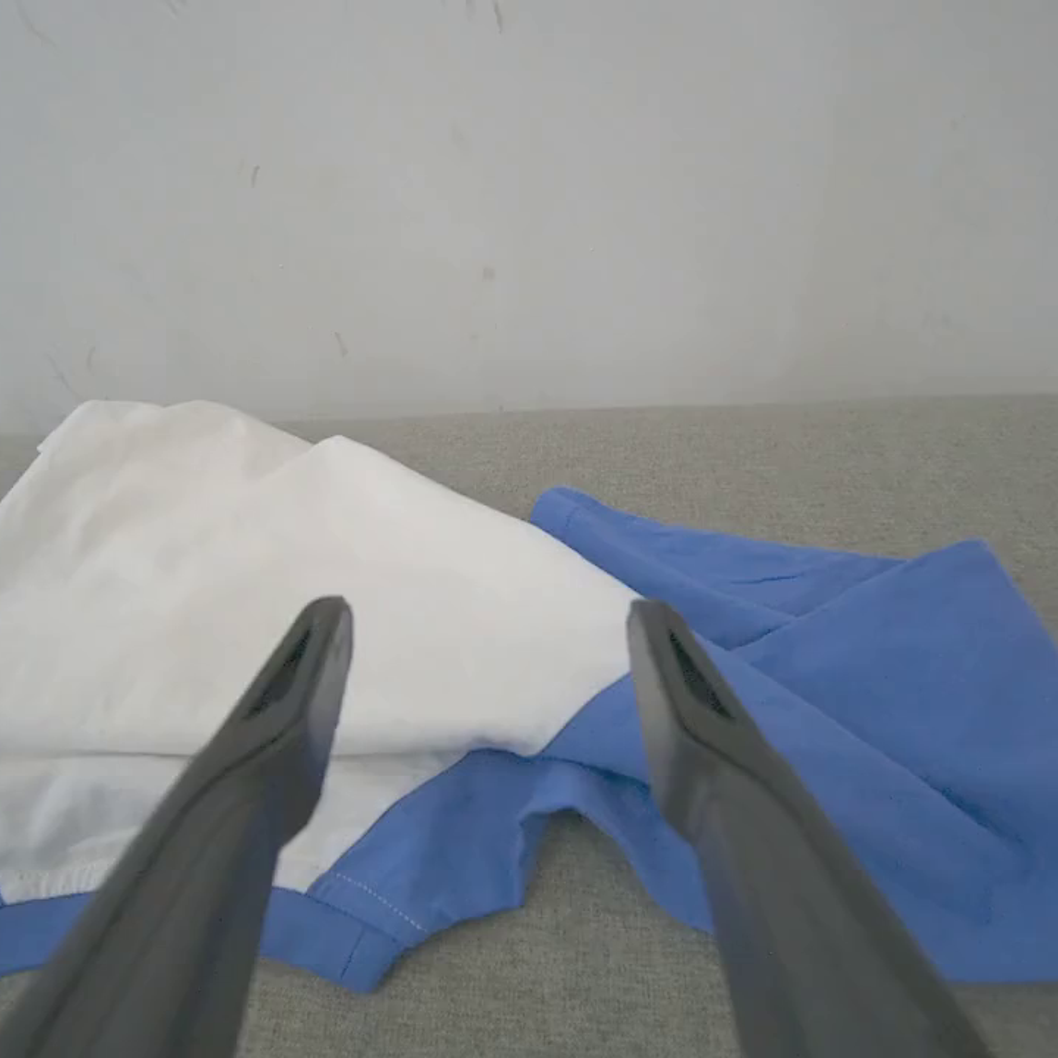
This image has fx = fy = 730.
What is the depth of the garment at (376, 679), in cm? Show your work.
Actual size: about 19.6 cm
Edge pixels: (375, 985), (378, 454)
Apparent size = sqrt((378 - 375)^2 + (985 - 454)^2) = 531 px
Distance from the camera = focal length * actual size / apparent size = 730 * 19.6 / 531 = 26.9 cm
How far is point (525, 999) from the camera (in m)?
0.190
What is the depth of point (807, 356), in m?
0.537
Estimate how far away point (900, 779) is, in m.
0.199
